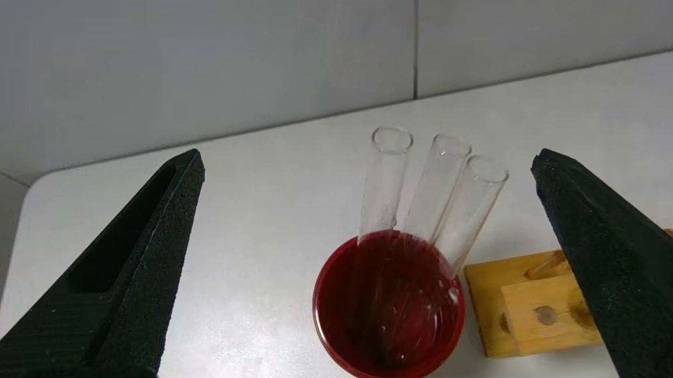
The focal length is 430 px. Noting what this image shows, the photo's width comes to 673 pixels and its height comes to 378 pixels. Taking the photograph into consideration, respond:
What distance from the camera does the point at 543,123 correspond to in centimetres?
35.7

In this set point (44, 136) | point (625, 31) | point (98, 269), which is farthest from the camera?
point (44, 136)

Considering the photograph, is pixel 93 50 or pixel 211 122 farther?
pixel 211 122

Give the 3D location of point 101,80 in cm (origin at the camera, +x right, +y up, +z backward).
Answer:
(-18.0, 8.4, -32.2)

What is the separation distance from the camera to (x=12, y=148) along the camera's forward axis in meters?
0.391

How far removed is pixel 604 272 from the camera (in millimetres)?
89

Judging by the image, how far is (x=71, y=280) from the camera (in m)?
0.076

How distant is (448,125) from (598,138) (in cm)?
11.9

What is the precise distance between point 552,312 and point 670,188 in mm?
184

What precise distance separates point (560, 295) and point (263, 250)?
22.3cm

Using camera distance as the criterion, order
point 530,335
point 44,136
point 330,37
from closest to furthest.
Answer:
point 530,335 < point 330,37 < point 44,136

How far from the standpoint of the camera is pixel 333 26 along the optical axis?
0.979 ft

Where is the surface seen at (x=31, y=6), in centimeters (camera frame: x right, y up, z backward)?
(-18.9, 11.3, -25.7)

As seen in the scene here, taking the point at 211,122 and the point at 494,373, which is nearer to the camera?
the point at 494,373

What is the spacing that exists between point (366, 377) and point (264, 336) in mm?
129

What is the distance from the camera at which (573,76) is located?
37.0 cm

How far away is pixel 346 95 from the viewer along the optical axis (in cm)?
37.3

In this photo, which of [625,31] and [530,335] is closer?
[530,335]

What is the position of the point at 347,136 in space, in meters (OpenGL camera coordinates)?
(0.009, 0.047, -0.386)

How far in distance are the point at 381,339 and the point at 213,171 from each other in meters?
0.214

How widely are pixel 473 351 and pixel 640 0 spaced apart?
28.3 centimetres

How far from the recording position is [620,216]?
8.8 cm

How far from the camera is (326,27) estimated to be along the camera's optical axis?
298mm
